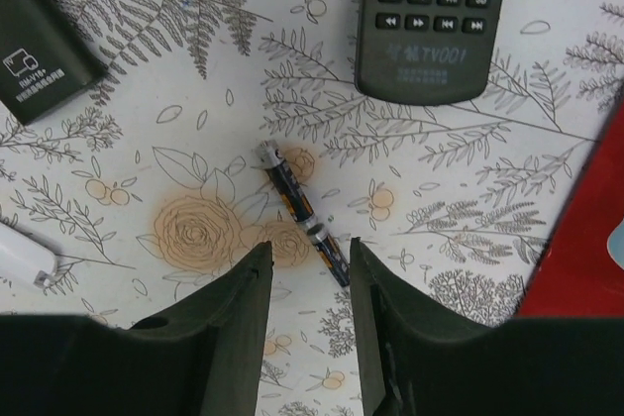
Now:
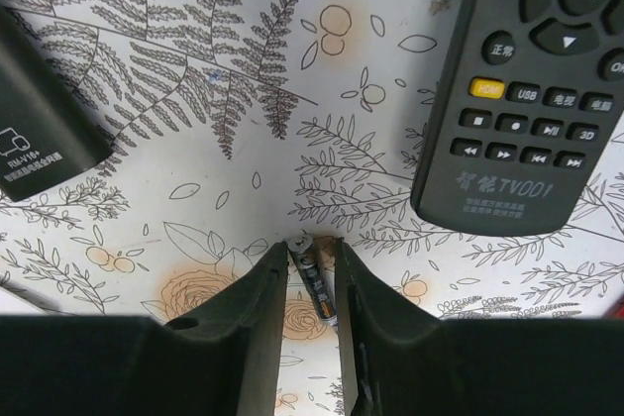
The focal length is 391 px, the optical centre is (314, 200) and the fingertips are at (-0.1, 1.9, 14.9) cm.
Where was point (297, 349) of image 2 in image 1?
[284, 278]
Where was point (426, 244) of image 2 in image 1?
[384, 149]
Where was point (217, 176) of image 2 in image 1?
[196, 97]
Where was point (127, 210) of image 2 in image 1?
[120, 138]
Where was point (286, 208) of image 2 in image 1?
[257, 123]
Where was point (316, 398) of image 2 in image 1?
[309, 338]
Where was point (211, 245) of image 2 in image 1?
[195, 167]
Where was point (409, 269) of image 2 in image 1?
[374, 178]
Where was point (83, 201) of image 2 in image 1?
[82, 132]
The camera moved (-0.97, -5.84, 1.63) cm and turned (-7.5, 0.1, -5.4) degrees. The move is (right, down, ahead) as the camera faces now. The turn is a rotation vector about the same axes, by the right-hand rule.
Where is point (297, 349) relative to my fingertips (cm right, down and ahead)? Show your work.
Match in image 1: (284, 278)
Lens distortion: small
With the camera's turn undone = (284, 278) rotated by (7.5, -0.1, 5.4) degrees = (279, 223)
Parallax in y = 223 - 349 = -126 px
Pixels from centre = 223 - 200 = 23 px
Depth = (focal length * move down - pixels from centre * move ahead) / parallax = (391 * (-5.84) - 23 * 1.63) / (-126) = (-2283.44 - 37.49) / (-126) = -2320.93 / (-126) = 18.4 cm
Right of the camera = (x - centre x) * depth / focal length = (297 - 314) * 18.4 / 391 = -0.8 cm
Down from the camera = (y - centre y) * depth / focal length = (349 - 200) * 18.4 / 391 = 7.0 cm
From the fingertips = (right, down, depth) - fingertips = (-0.8, 7.0, 18.4) - (-0.1, 1.9, 14.9) = (-0.7, 5.1, 3.5) cm
Between the fingers? no
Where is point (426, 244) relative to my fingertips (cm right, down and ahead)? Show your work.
Match in image 1: (384, 149)
Lens distortion: small
With the camera's turn undone = (384, 149) rotated by (7.5, -0.1, 5.4) degrees = (392, 103)
Parallax in y = 103 - 244 = -141 px
Pixels from centre = 103 - 200 = -97 px
Depth = (focal length * move down - pixels from centre * move ahead) / parallax = (391 * (-5.84) - (-97) * 1.63) / (-141) = (-2283.44 - (-158.11)) / (-141) = -2125.33 / (-141) = 15.1 cm
Right of the camera = (x - centre x) * depth / focal length = (426 - 314) * 15.1 / 391 = 4.3 cm
Down from the camera = (y - centre y) * depth / focal length = (244 - 200) * 15.1 / 391 = 1.7 cm
From the fingertips = (right, down, depth) - fingertips = (4.3, 1.7, 15.1) - (-0.1, 1.9, 14.9) = (4.4, -0.2, 0.2) cm
Between the fingers? maybe
